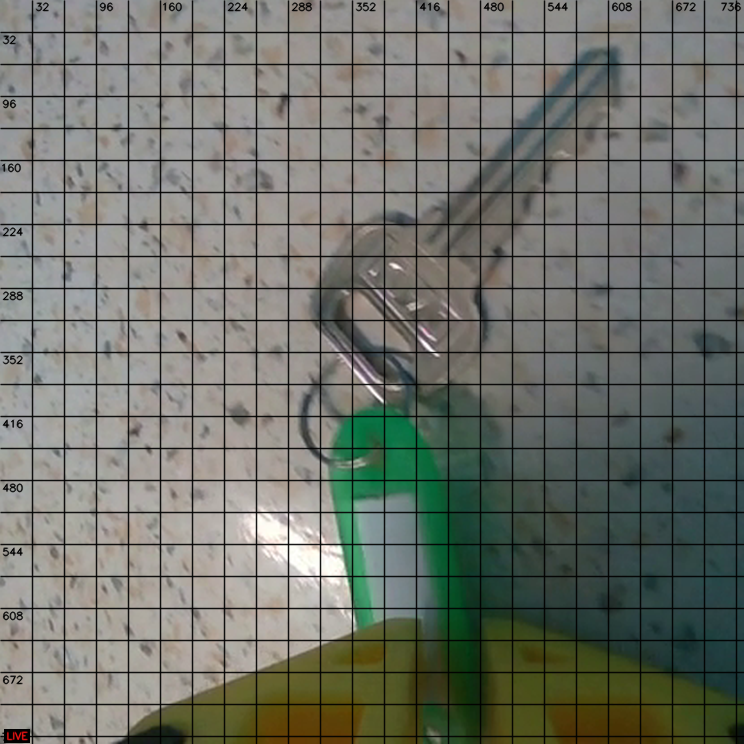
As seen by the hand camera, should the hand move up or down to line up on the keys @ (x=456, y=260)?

up

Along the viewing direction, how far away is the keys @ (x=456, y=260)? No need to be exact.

around 0.10 metres

